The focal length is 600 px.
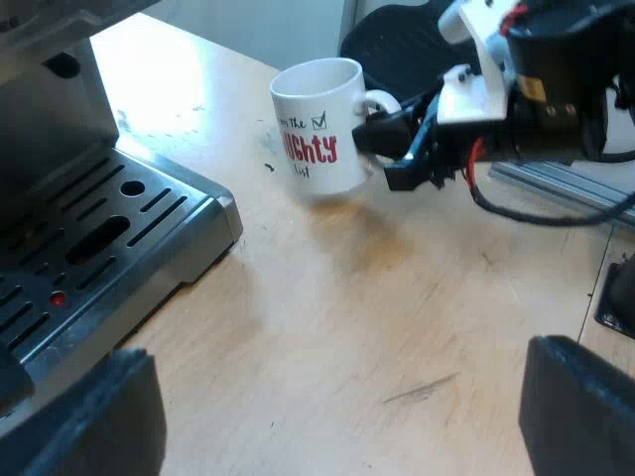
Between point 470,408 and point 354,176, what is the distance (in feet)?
0.707

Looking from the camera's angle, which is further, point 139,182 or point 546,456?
point 139,182

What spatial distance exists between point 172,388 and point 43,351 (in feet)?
0.299

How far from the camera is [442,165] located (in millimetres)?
446

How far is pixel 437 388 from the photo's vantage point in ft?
1.481

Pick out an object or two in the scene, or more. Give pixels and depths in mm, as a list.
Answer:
- white mug (320, 124): 488 mm
- desk (376, 317): 490 mm
- espresso machine (51, 114): 446 mm
- table (346, 328): 480 mm

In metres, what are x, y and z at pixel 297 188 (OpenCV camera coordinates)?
(-0.027, -0.062, 0.578)

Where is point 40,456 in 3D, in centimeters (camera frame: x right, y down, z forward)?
(-3.7, 2.7, 7.9)

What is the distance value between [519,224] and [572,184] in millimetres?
78

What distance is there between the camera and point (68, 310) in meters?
0.395

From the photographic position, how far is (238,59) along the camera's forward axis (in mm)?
731

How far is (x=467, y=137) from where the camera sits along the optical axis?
429 mm

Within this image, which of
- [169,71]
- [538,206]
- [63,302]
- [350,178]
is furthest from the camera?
[169,71]

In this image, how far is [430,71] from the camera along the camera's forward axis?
3.493 ft

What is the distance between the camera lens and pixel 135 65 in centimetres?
69.6

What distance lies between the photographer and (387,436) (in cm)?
42.1

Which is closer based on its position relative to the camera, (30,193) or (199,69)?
(30,193)

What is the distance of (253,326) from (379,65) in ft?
2.415
